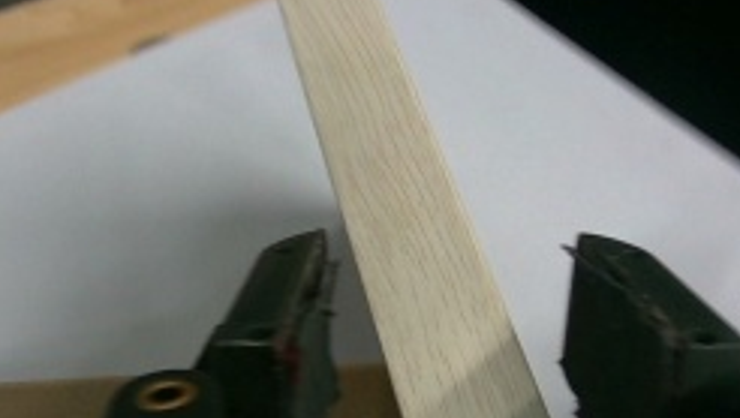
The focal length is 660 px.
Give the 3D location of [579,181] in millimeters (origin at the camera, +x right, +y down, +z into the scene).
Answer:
(133, -17, 415)

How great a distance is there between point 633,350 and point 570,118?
40.2cm

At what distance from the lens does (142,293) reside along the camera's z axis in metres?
0.286

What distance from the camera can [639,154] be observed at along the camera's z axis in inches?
17.74

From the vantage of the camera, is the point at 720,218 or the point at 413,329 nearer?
the point at 413,329

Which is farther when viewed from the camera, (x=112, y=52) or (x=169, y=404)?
(x=112, y=52)

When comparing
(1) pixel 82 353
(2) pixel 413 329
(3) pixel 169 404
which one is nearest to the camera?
(3) pixel 169 404

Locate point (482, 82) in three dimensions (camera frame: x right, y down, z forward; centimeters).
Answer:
(7.7, -8.5, 45.0)

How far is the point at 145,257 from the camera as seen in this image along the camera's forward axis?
298 millimetres

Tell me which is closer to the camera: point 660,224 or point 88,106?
point 88,106

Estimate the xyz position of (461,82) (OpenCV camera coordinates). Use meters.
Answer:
(0.062, -0.084, 0.444)

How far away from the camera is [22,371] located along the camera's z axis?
25.2 cm

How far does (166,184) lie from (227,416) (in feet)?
0.885

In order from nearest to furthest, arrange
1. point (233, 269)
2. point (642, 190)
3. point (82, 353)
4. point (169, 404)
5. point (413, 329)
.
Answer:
point (169, 404), point (413, 329), point (82, 353), point (233, 269), point (642, 190)

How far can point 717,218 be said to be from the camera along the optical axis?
1.412 feet

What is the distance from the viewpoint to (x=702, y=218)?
427mm

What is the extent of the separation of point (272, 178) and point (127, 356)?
0.121 meters

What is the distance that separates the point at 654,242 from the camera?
401 mm

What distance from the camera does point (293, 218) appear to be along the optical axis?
33.5 centimetres

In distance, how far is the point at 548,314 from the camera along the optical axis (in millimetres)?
341
